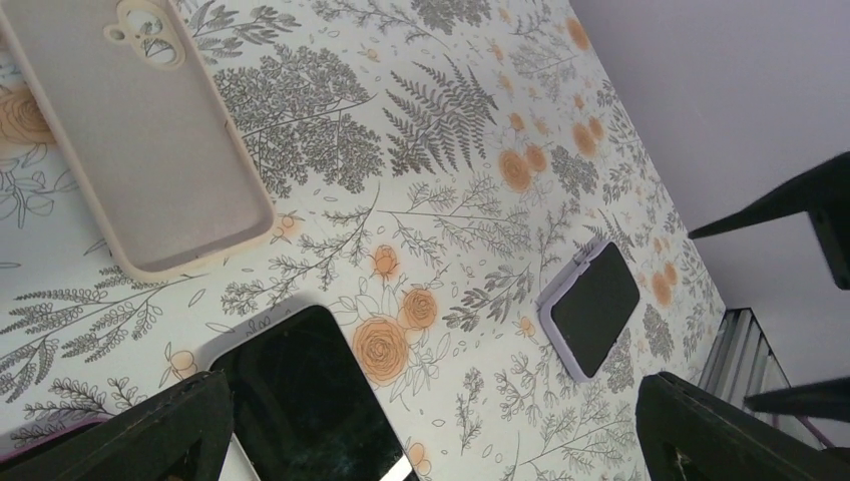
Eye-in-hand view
Q: How far is the beige phone case at (125,92) displaced sideways from the gripper fingers?
[A] right: 6 in
[B] left: 6 in
A: B
Q: How far must the end effector move forward until its tips are level with the beige phone case at (125,92)?
[A] 6 in
[B] 2 in
[C] 3 in
A: A
Q: I'd like to know the vertical offset, gripper frame, from my fingers' line to the beige phone case at (125,92).
[A] down: 2 in
[B] up: 2 in
A: B
